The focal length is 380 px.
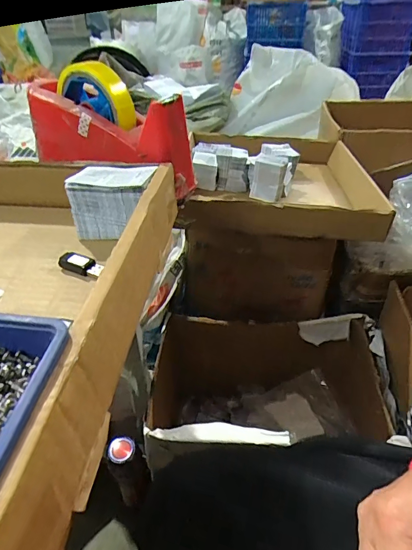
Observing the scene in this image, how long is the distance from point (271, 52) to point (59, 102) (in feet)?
3.24

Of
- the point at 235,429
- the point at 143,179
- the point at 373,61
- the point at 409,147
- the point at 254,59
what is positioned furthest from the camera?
the point at 373,61

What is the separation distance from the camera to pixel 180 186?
405 millimetres

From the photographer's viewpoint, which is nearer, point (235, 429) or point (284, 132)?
point (235, 429)

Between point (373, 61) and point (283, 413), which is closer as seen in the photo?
point (283, 413)

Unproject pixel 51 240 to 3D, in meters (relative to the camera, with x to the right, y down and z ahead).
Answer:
(-0.150, -0.034, 0.373)

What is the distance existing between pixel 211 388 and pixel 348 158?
0.63 meters

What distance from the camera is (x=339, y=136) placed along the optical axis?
2.996 ft

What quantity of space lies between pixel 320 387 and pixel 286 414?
113 millimetres

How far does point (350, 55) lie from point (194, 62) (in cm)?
90.9

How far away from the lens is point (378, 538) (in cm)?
20.3

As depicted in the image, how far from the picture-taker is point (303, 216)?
24.27 inches

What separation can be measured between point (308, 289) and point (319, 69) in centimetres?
87.2

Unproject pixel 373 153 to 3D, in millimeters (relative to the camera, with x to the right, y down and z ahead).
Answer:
(403, -292, 926)

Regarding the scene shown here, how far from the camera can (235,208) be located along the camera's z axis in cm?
62.2

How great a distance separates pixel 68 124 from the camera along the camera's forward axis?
414 millimetres

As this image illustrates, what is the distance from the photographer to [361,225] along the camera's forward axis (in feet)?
2.03

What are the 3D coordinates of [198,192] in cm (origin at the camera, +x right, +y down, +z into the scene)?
(-1.5, -16.2, 75.9)

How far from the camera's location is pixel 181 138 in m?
0.39

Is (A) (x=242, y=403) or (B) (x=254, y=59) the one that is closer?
(A) (x=242, y=403)

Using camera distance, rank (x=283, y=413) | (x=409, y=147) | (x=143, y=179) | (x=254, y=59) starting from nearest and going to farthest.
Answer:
1. (x=143, y=179)
2. (x=283, y=413)
3. (x=409, y=147)
4. (x=254, y=59)

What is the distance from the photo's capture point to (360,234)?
63.3 cm

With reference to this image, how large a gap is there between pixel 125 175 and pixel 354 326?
634mm
